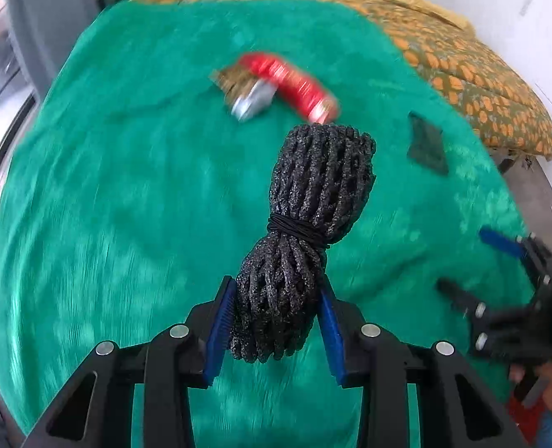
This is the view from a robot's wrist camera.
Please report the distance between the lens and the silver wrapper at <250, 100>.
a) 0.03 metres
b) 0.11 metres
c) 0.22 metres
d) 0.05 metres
c

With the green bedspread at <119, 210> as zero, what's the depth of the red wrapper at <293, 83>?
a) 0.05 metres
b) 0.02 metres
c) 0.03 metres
a

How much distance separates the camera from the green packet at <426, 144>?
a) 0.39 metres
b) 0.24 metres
b

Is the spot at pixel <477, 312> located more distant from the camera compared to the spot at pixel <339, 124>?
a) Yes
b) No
b

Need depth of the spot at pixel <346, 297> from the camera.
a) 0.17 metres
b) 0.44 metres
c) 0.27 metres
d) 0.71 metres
a

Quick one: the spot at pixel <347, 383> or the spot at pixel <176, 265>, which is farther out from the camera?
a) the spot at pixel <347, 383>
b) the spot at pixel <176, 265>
b

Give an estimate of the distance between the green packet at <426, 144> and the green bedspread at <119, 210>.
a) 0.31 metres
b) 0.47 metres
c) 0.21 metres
a

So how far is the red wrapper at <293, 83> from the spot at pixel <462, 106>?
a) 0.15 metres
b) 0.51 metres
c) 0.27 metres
b

